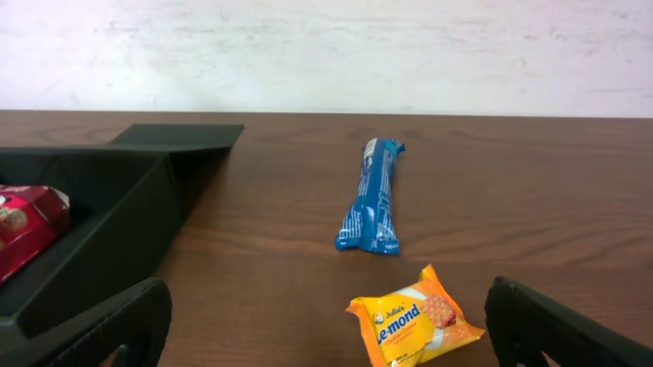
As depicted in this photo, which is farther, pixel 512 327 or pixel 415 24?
pixel 415 24

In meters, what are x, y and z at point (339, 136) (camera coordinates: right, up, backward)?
(0.025, 0.073, -0.525)

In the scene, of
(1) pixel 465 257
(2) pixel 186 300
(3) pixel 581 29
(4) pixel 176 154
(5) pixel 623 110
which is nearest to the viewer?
(2) pixel 186 300

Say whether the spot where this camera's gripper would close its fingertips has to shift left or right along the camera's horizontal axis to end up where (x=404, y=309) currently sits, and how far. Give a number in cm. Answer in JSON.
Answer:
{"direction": "right", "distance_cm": 5.9}

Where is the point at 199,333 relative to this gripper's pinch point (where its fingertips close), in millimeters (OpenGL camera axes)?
(-93, -80, -153)

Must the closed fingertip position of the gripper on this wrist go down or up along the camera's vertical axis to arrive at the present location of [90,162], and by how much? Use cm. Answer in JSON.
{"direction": "up", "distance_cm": 5.4}

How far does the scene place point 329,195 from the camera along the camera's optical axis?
0.393 metres

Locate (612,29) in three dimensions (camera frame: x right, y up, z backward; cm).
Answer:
(44.6, 23.6, -50.6)

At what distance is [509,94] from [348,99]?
28.0 cm

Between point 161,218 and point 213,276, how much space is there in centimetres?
7.6

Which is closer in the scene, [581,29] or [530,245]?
[530,245]

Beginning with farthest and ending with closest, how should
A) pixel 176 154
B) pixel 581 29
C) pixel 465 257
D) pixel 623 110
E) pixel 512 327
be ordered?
pixel 623 110, pixel 581 29, pixel 176 154, pixel 465 257, pixel 512 327

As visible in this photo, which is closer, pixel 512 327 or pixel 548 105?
pixel 512 327

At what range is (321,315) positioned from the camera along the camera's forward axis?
26.0 cm

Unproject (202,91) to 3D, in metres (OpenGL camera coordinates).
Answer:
(-0.226, 0.170, -0.617)

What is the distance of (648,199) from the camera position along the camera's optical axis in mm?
381

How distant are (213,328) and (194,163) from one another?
0.267 metres

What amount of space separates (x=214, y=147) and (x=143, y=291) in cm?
43.3

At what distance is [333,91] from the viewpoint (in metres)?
0.595

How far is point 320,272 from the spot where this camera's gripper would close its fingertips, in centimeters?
20.7

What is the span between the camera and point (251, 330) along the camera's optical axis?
25.0 centimetres

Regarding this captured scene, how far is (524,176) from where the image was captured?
423mm

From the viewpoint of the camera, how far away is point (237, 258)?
31.2cm

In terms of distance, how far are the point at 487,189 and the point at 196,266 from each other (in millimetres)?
337

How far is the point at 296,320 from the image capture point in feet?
0.844

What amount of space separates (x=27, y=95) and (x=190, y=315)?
684 mm

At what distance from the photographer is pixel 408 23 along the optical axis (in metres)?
0.525
